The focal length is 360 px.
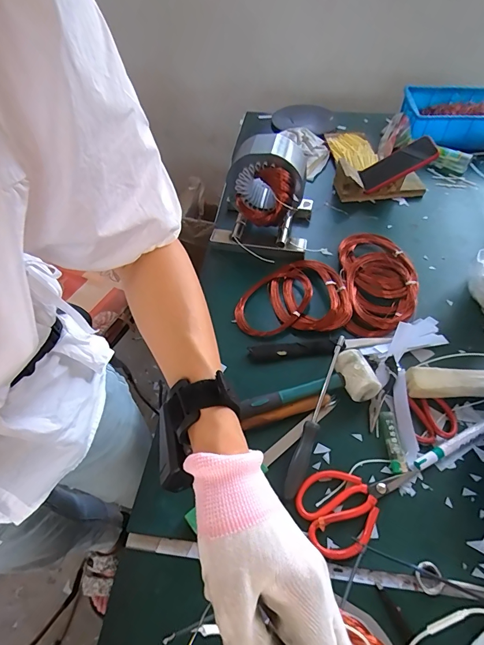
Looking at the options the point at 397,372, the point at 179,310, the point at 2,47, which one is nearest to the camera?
the point at 2,47

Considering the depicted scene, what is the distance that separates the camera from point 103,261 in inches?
10.60

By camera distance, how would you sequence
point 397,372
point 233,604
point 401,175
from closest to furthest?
point 233,604 < point 397,372 < point 401,175

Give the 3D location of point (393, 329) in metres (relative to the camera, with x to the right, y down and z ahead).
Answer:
(0.257, 0.011, 0.610)

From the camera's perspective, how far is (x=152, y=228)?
271 millimetres

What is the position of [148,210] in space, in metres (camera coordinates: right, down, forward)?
(-0.068, -0.082, 0.264)

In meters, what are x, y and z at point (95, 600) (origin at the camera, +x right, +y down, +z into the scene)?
(-0.384, 0.730, 0.943)

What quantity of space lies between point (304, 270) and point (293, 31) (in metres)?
1.020

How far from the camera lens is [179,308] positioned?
289mm

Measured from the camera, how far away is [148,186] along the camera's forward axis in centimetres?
26.3

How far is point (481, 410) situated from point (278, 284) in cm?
38.4

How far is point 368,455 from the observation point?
49.7 centimetres

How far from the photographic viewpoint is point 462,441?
19.75 inches

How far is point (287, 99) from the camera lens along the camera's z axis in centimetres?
137.8

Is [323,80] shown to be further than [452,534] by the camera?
Yes

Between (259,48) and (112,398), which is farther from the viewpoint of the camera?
(259,48)

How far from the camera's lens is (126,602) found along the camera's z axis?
1.335 ft

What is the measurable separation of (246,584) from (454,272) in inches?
27.04

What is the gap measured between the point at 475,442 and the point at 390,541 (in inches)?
7.39

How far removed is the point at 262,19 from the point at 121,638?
1601mm

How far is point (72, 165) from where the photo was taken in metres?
0.198

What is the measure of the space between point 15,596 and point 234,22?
1.891m

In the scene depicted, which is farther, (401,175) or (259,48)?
(259,48)
